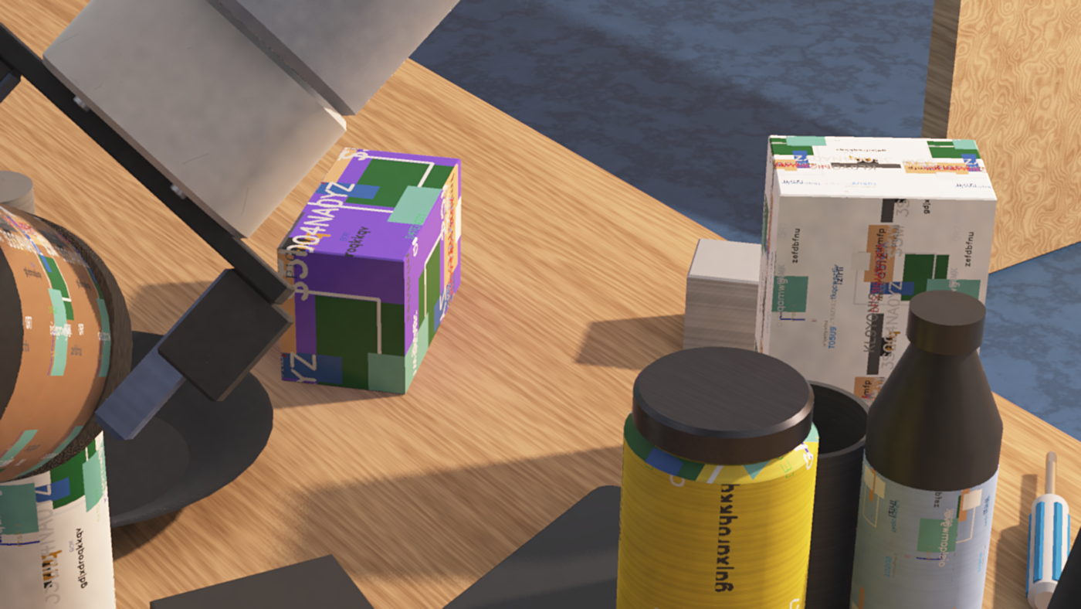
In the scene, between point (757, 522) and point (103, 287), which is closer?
point (103, 287)

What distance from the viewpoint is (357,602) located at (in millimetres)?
1025

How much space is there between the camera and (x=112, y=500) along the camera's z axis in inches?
44.20

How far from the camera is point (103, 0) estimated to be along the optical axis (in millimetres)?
632

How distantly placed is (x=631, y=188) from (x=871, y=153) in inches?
13.72

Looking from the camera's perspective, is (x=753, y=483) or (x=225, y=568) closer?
(x=753, y=483)

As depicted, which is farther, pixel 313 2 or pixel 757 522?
pixel 757 522

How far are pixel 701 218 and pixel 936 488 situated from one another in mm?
2015

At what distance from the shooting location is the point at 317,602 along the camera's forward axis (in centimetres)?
102.4

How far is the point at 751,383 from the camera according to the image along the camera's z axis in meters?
0.929

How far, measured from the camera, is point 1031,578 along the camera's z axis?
41.89 inches

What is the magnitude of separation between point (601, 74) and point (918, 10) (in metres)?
0.550

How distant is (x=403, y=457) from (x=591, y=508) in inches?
4.15

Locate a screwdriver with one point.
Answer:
(1047,539)

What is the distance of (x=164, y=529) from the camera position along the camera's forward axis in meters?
1.109

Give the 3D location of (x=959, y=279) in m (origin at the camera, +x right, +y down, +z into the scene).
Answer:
(0.188, -0.011, 1.088)

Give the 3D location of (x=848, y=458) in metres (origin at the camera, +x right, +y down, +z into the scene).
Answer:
(0.126, 0.063, 0.996)

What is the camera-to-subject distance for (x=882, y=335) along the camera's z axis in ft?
3.613

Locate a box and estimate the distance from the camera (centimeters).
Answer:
(371,270), 119.2 centimeters
